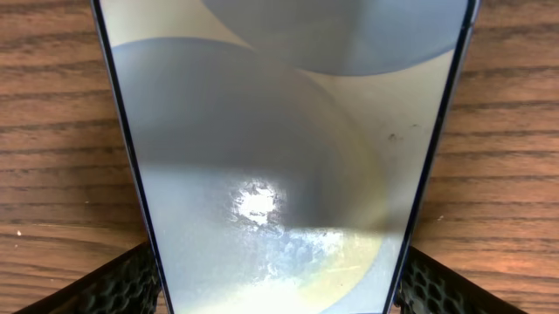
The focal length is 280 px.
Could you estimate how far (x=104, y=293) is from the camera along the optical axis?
0.068 meters

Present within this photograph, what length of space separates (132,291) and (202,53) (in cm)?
6.9

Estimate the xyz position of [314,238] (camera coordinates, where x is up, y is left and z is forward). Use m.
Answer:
(-0.024, -0.010, 0.083)

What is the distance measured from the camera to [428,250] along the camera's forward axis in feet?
0.309

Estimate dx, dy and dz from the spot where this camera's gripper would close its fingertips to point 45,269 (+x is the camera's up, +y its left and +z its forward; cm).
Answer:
(-0.6, 8.3, 0.5)

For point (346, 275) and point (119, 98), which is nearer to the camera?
point (119, 98)

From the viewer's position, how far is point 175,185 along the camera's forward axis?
76mm

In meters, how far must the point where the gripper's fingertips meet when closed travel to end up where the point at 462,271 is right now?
0.065

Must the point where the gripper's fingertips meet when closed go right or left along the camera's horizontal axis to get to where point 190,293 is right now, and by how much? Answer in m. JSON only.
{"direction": "left", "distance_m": 0.029}

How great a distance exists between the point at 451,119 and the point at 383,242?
0.129 ft

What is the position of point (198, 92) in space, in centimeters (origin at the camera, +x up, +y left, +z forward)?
(1.5, 1.9, 6.5)

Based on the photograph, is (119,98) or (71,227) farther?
(71,227)

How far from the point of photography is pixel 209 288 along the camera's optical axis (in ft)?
0.304

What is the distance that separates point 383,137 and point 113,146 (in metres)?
0.073

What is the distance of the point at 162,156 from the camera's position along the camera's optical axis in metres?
0.073

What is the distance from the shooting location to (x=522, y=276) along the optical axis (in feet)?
0.325

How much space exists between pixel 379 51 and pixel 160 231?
0.076 m

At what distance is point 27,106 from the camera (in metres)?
0.074

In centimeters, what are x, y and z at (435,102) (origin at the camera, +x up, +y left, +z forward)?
(1.3, -3.7, 6.7)

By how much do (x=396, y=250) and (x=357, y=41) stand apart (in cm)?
6.2

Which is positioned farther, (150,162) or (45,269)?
(45,269)

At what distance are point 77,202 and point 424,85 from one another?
0.340ft

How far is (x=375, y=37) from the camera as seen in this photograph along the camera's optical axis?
6.0 centimetres

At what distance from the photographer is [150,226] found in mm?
84
